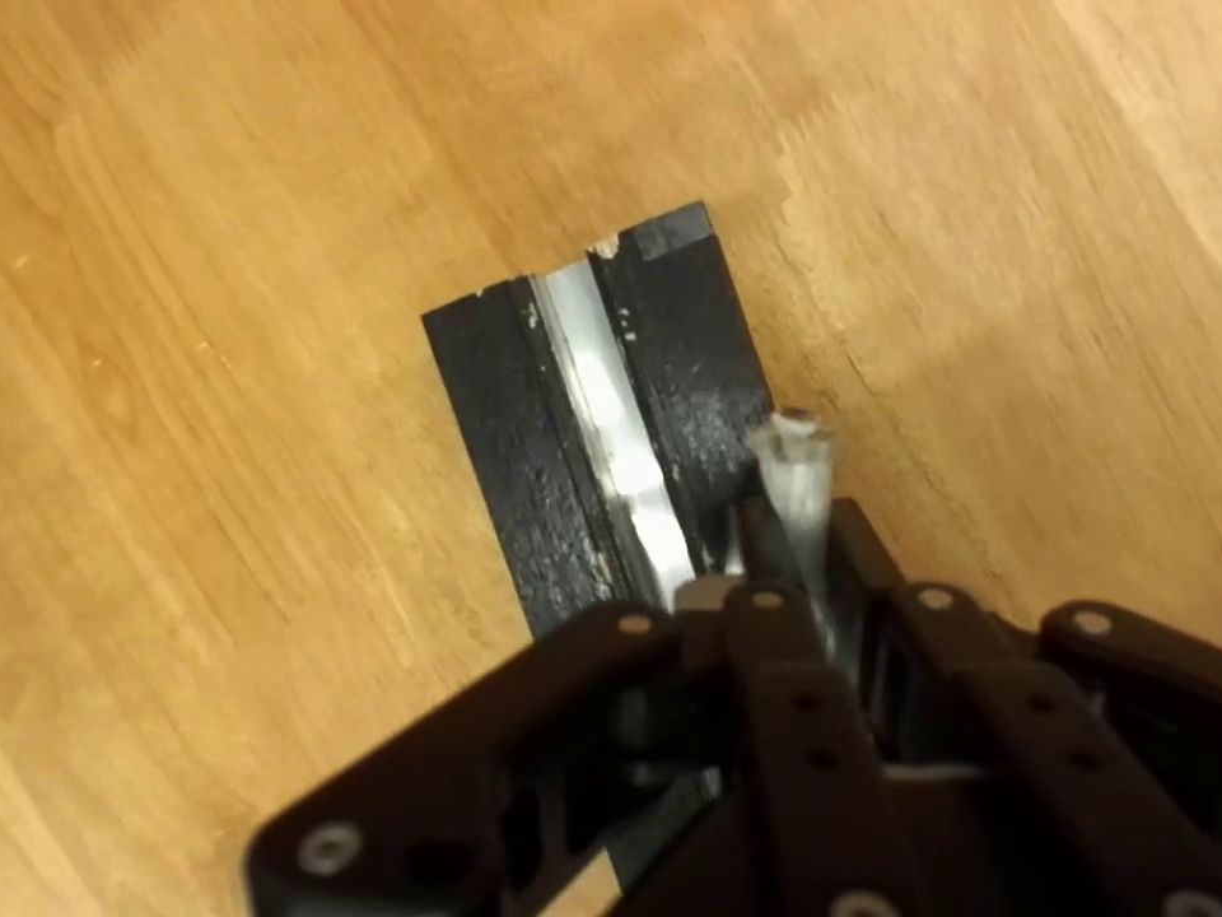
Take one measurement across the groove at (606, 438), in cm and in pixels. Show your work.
Real size: about 1.4 cm
Edges: (585, 446), (646, 426)
Size in pixels = sqrt((646 - 585)^2 + (446 - 426)^2) = 64 px
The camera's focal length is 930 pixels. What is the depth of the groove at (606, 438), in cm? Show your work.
Depth = focal length * real size / size in pixels = 930 * 1.4 / 64 = 20.3 cm
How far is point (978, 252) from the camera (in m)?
0.241
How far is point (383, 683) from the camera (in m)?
0.282
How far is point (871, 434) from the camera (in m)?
0.250
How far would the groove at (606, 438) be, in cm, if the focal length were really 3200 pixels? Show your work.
Depth = focal length * real size / size in pixels = 3200 * 1.4 / 64 = 70.0 cm
